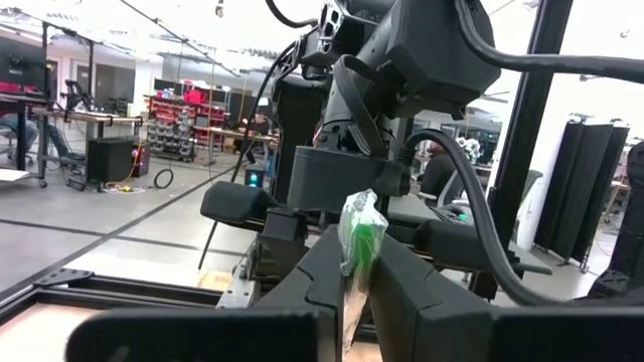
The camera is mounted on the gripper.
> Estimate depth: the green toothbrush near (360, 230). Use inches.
3.4
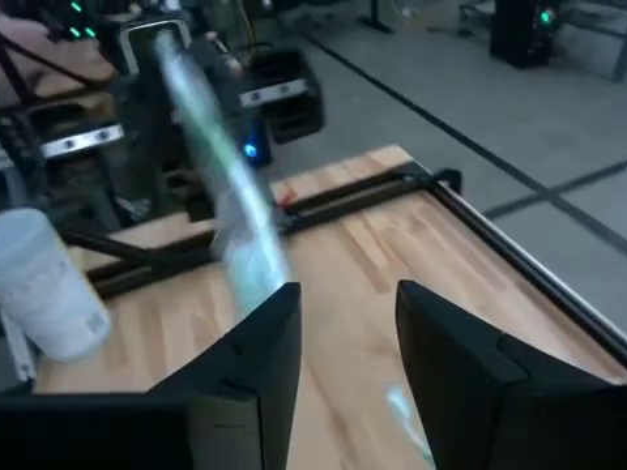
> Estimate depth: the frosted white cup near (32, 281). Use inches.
21.1
